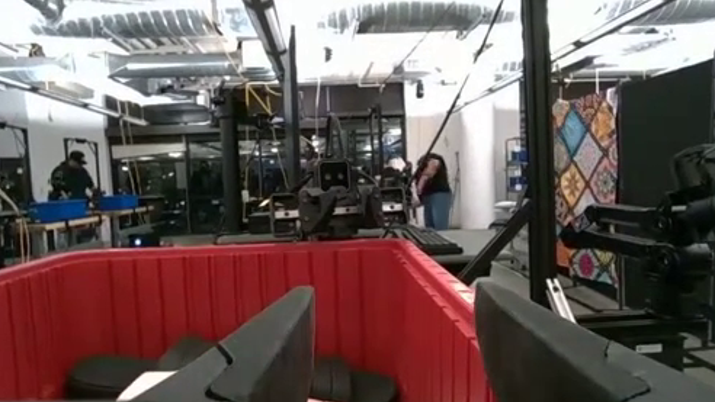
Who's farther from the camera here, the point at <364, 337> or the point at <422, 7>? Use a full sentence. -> Of the two, the point at <364, 337> and the point at <422, 7>, the farther is the point at <422, 7>.
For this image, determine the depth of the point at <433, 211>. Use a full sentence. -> The point at <433, 211> lies at roughly 12.2 ft from the camera.
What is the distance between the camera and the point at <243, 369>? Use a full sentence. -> The image puts the point at <243, 369> at a depth of 0.2 ft.
